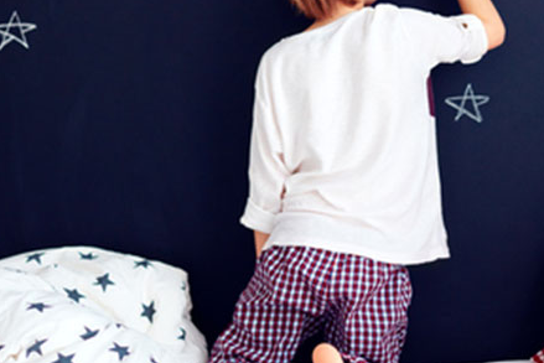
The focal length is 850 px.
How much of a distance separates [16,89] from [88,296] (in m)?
0.53

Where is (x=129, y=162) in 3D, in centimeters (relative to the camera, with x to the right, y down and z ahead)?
(-32, -4, 194)

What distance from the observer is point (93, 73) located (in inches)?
75.9

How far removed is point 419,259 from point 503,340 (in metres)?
0.34

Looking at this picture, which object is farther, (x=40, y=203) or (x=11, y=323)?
(x=40, y=203)

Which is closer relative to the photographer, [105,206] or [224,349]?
[224,349]

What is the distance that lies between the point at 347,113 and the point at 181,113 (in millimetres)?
458

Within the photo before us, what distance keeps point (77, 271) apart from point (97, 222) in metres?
0.18

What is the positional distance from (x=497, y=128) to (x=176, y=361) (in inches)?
31.9

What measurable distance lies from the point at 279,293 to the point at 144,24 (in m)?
0.71

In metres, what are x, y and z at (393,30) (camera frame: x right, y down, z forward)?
(0.23, -0.28, 1.58)

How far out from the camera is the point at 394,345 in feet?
5.36

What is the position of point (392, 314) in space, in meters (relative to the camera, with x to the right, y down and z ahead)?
(0.23, 0.25, 1.60)

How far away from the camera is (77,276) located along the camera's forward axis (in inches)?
69.9

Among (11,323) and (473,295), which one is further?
(473,295)

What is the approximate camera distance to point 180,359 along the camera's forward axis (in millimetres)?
1728

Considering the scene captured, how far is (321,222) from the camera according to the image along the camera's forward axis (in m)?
1.56

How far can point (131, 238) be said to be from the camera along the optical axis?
1.95 metres

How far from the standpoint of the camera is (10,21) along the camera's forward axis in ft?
6.38

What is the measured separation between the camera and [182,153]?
191cm

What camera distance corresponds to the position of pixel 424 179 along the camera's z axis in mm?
1634
